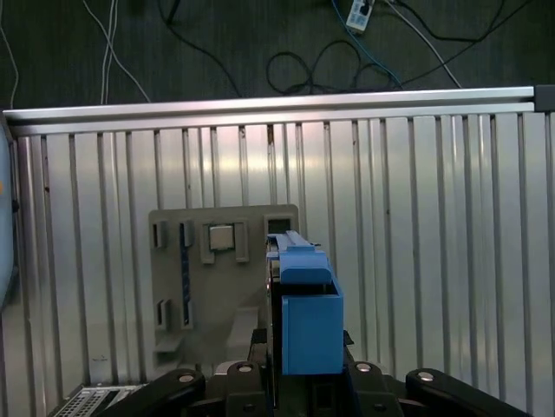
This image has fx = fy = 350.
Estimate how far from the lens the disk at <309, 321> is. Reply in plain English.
Looking through the camera, the disk at <309, 321> is about 4.4 in away.
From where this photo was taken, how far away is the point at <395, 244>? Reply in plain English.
The z-distance from the camera to the point at <395, 244> is 19.3 in.
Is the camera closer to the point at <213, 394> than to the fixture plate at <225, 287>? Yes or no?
Yes
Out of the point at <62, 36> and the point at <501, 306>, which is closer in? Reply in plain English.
Of the point at <62, 36> and the point at <501, 306>, nearest the camera position is the point at <501, 306>.
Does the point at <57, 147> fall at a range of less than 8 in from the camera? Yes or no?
No
